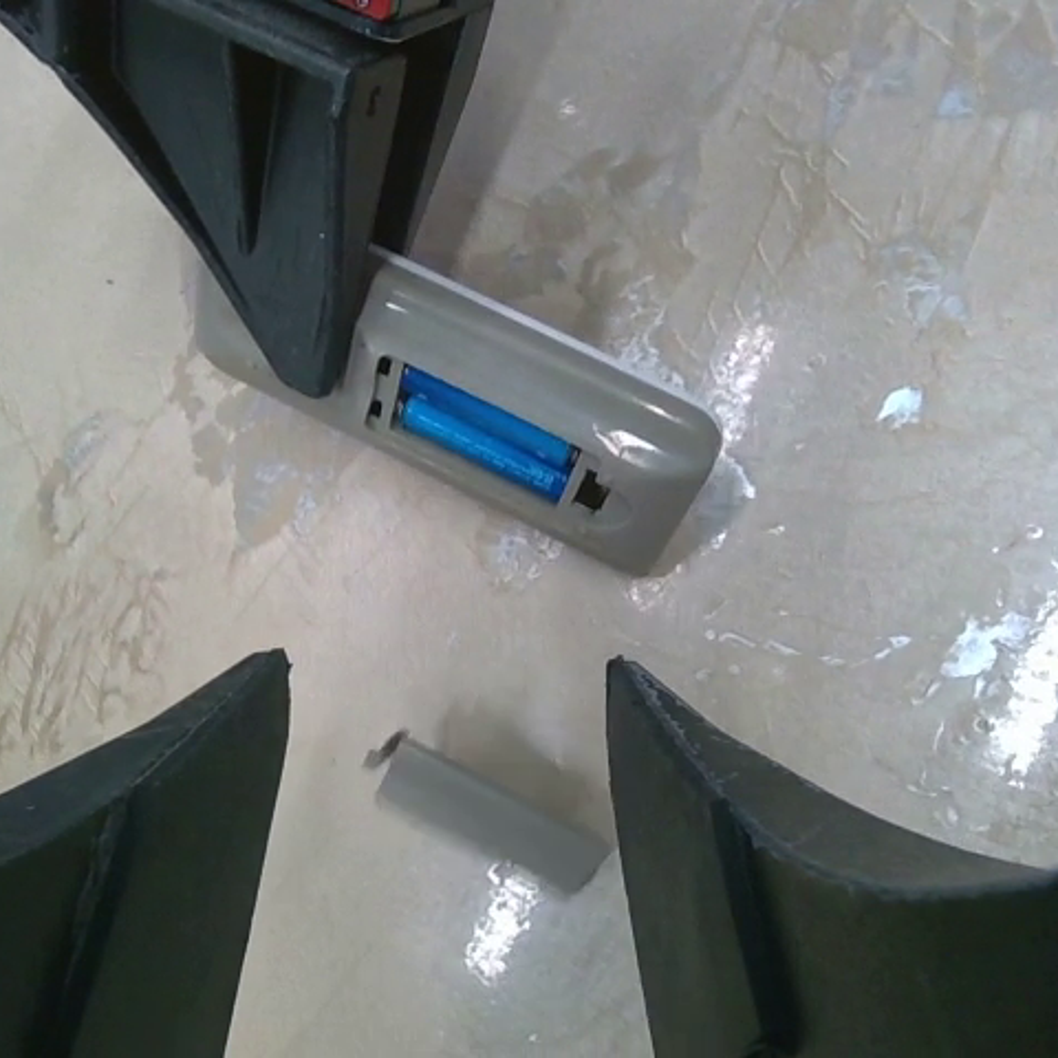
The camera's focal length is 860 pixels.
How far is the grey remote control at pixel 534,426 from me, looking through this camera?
18.9 centimetres
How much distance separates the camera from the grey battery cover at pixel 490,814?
22.7 centimetres
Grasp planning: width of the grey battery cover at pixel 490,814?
1.9 centimetres
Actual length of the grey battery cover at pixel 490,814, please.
6.9 centimetres
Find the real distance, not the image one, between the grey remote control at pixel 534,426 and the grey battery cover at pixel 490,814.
10.5 centimetres
